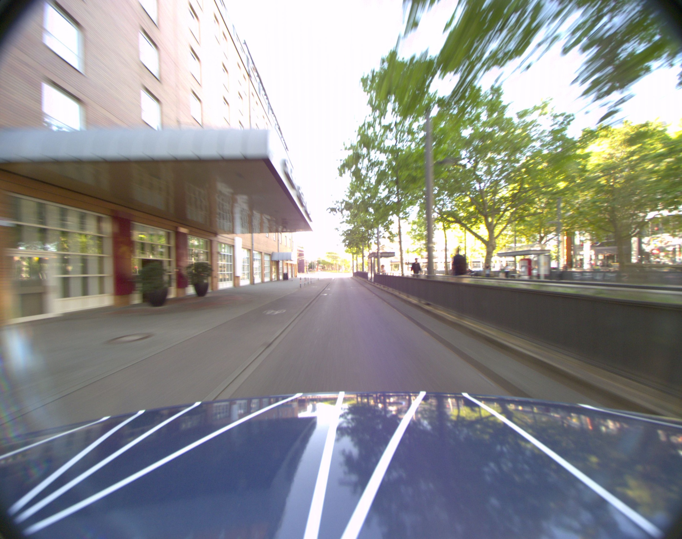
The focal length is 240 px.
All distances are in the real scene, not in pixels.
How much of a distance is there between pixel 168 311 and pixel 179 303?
8.38 ft

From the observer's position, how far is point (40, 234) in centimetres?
787

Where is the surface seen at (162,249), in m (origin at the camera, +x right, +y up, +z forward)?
(-10.58, 1.31, 14.07)

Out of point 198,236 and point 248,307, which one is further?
point 198,236

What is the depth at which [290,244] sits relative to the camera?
47.6 meters

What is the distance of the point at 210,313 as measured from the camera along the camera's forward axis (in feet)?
31.0

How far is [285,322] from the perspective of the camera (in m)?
7.83

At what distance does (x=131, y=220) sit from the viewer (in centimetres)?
1058

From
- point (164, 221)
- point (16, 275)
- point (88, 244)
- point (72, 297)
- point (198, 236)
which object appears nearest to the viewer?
point (16, 275)

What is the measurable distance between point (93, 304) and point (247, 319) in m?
6.26

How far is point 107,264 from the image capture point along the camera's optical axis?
9.73m

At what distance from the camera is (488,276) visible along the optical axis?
2442 cm

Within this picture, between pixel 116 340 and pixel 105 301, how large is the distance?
5.49m

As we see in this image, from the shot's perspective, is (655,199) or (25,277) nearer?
(25,277)

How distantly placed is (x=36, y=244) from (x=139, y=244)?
3.56m

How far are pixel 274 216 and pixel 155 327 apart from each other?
6986 mm

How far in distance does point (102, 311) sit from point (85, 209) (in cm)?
386

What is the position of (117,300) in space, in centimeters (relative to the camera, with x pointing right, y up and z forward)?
(-930, -119, 991)

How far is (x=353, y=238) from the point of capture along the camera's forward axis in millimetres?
24385

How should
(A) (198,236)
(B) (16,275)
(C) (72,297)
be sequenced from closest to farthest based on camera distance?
1. (B) (16,275)
2. (C) (72,297)
3. (A) (198,236)

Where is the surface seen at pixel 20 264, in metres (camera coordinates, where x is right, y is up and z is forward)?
(-9.90, 0.25, 7.38)

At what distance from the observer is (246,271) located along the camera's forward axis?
81.4 ft

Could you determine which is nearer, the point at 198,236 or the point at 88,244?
the point at 88,244
